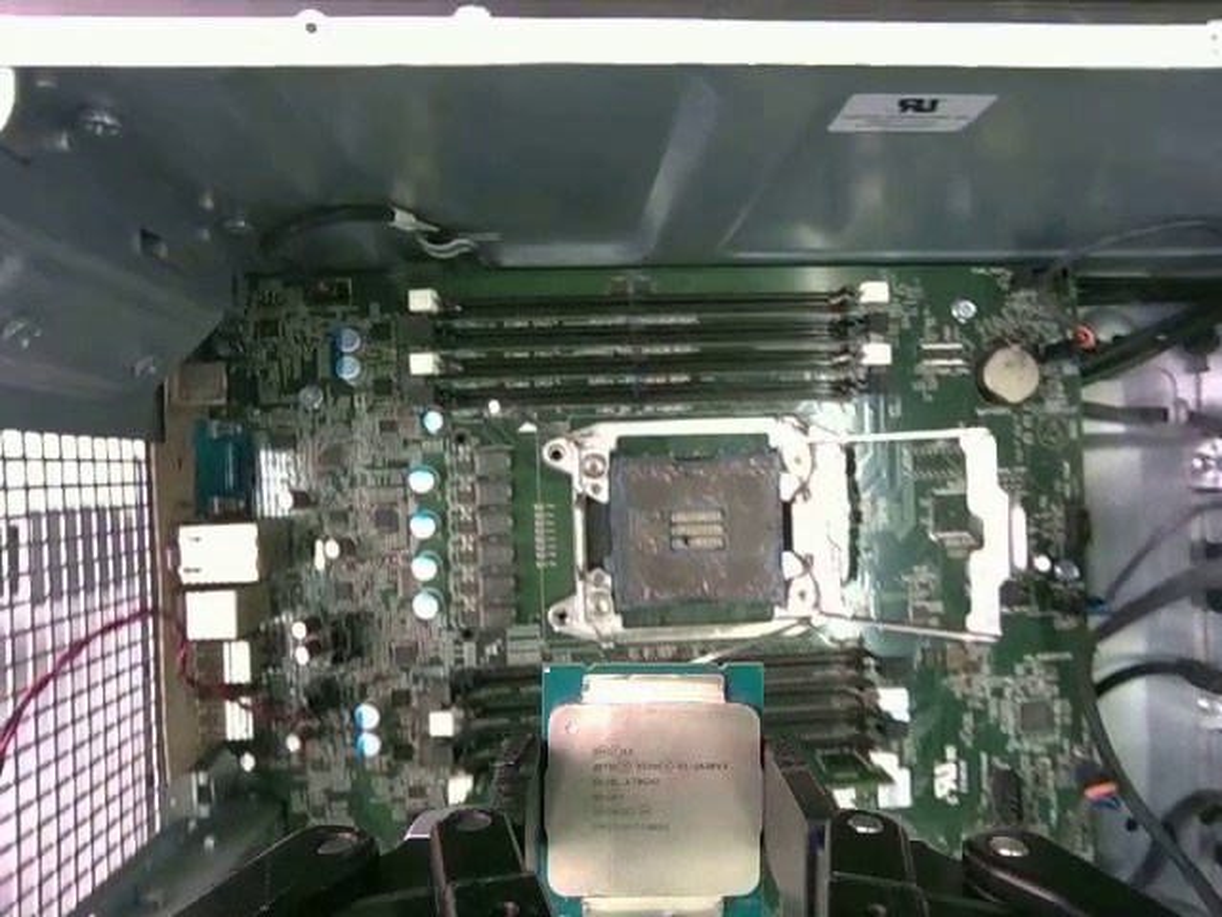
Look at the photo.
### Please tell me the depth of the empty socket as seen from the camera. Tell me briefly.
Roughly 25.9 cm.

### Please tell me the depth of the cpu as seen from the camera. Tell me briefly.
Roughly 14.9 cm.

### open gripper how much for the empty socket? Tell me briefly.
About 5.9 cm across.

